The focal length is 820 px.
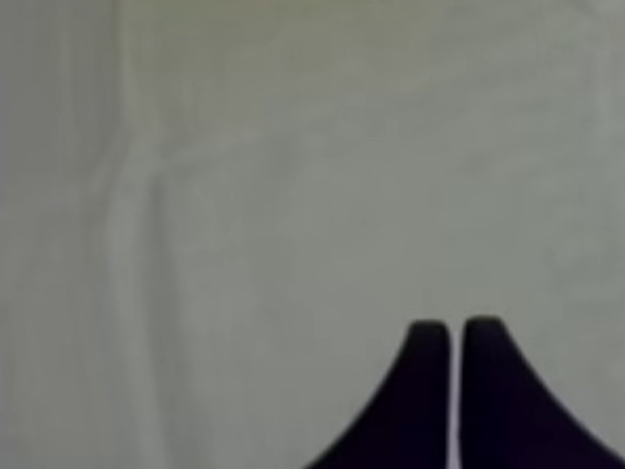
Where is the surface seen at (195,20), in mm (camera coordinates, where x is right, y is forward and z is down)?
(-56, 368, -98)

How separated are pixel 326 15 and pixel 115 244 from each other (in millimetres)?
133

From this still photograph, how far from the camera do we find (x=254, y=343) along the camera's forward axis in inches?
11.34

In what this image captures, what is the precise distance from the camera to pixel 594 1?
12.45 inches

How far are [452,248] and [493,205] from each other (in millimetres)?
22

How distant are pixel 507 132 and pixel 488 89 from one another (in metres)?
0.021

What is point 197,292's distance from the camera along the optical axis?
303 mm

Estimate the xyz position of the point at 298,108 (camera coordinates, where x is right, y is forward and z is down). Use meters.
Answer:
(-0.006, 0.329, -0.051)

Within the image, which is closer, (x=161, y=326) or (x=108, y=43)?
(x=161, y=326)

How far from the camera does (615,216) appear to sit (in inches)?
10.74

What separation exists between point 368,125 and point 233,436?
12.9cm

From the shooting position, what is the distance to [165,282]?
30.9 cm

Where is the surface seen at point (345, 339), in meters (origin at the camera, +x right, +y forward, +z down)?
(0.011, 0.280, 0.036)

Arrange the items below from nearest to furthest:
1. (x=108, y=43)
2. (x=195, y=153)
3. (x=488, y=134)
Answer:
(x=488, y=134)
(x=195, y=153)
(x=108, y=43)

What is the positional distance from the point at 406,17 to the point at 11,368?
219mm

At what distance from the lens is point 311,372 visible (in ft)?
0.912

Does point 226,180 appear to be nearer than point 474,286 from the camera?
No

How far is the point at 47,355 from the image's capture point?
30.9 cm

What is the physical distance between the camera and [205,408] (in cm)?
28.2

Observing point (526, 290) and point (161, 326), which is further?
point (161, 326)

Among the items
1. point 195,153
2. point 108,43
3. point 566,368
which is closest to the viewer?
point 566,368

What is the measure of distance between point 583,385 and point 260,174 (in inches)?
5.76

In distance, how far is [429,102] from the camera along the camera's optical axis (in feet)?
1.030
